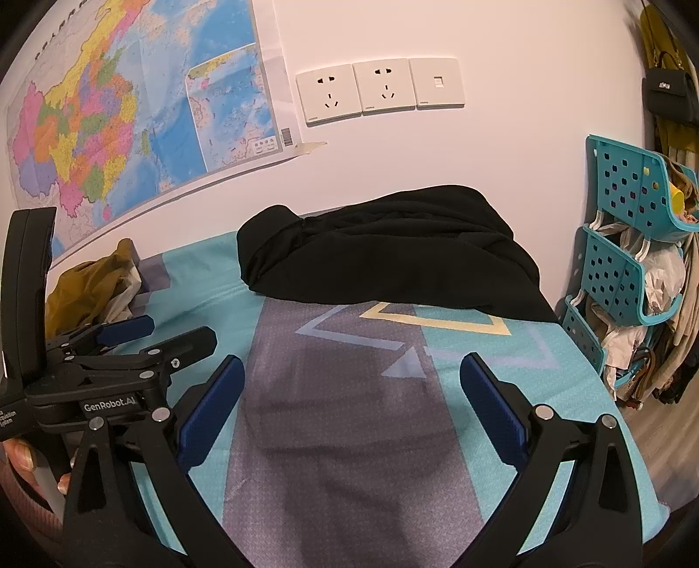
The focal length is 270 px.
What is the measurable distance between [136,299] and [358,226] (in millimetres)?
437

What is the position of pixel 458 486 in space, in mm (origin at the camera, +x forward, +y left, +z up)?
(119, -66, -122)

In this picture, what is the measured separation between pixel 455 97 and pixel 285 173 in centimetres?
30.6

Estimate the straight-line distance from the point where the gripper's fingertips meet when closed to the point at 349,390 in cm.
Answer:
8.3

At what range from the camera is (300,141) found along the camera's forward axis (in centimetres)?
36.6

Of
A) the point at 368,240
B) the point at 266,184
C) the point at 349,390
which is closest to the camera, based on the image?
the point at 349,390

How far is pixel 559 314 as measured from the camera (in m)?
0.604

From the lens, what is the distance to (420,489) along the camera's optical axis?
0.124 m

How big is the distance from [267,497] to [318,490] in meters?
0.037

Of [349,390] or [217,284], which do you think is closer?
[349,390]

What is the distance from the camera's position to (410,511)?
11.3 centimetres

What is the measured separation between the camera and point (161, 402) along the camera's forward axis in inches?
3.22

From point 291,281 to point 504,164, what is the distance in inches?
16.48

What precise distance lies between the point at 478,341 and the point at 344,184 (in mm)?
313

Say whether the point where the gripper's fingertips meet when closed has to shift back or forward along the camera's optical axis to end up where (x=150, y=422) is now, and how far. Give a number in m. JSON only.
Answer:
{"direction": "back", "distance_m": 0.070}

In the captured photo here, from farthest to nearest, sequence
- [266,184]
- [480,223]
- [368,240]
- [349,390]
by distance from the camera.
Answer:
[266,184] → [480,223] → [368,240] → [349,390]

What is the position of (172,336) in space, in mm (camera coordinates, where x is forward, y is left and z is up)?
(296, 235, -68)

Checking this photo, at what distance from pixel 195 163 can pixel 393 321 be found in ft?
1.314

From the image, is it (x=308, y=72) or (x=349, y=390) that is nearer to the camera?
(x=349, y=390)

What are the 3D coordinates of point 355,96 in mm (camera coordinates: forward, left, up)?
(329, -9, 281)

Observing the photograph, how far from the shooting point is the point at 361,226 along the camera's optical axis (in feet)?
1.065

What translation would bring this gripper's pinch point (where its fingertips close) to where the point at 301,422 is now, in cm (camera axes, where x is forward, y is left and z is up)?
(5.2, 3.7, -6.6)

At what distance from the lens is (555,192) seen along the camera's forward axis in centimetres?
41.9

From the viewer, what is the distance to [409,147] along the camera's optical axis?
0.380 meters

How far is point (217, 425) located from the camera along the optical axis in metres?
0.082

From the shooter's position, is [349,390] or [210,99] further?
[210,99]

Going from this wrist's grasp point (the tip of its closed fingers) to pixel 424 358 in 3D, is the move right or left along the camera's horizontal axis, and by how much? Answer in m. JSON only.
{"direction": "right", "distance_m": 0.060}
